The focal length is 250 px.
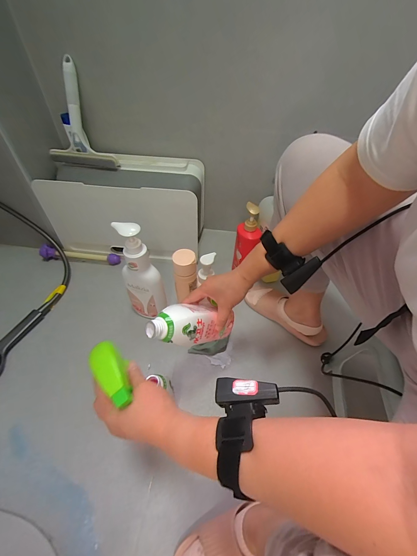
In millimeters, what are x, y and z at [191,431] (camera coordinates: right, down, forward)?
(-17, 153, 251)

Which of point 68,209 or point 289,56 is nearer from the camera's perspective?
point 289,56

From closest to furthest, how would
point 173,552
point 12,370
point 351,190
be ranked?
point 351,190 < point 173,552 < point 12,370

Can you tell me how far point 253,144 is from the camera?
0.75 metres

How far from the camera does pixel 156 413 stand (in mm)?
273

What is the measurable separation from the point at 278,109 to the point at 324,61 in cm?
13.6

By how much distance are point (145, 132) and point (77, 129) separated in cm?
20.1

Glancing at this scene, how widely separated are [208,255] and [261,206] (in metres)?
0.23

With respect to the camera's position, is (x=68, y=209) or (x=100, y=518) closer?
(x=100, y=518)

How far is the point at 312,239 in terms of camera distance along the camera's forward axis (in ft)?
1.21

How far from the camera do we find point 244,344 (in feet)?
2.29

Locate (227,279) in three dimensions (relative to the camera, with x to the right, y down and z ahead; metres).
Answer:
(0.033, 0.002, 0.431)

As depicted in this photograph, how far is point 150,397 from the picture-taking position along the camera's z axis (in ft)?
0.95

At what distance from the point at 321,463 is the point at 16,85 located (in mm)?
1103

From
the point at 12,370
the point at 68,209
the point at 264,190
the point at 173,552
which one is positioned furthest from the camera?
the point at 264,190

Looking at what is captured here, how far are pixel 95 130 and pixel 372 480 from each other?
954 mm

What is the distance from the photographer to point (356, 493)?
0.538ft

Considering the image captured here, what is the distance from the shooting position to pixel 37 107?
83.3 cm

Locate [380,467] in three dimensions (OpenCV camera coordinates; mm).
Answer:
(116, 128, 170)

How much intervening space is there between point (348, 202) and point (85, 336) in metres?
0.74

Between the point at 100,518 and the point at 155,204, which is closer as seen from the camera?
the point at 100,518

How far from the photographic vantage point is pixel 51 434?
0.57 m

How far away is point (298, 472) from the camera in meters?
0.19
